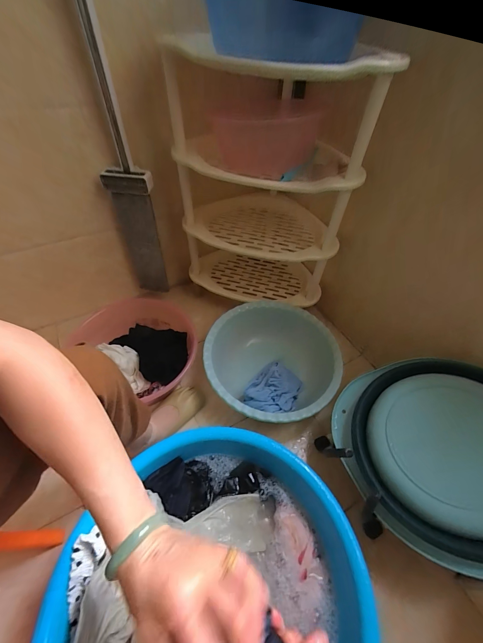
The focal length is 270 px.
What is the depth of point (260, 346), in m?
0.738
